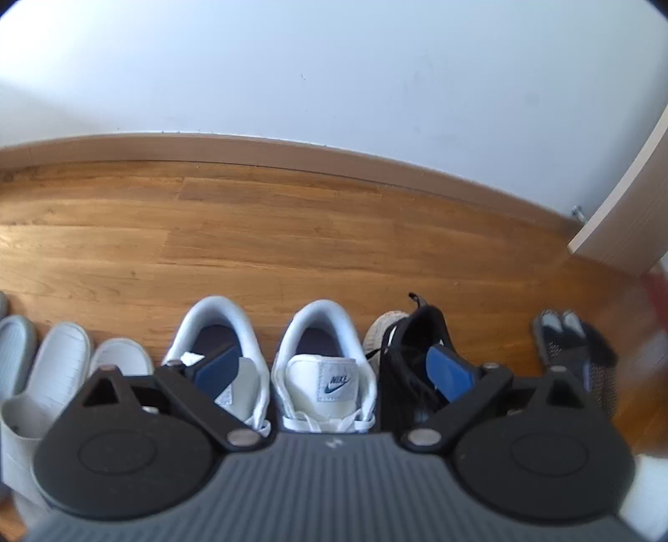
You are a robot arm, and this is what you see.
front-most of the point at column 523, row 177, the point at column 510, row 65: The point at column 510, row 65
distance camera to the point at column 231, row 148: 47 cm
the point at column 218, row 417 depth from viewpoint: 6 cm
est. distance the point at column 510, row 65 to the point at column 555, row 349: 51 cm
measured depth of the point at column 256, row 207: 44 cm
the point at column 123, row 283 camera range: 30 cm
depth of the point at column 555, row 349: 40 cm
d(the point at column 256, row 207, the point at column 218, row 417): 41 cm
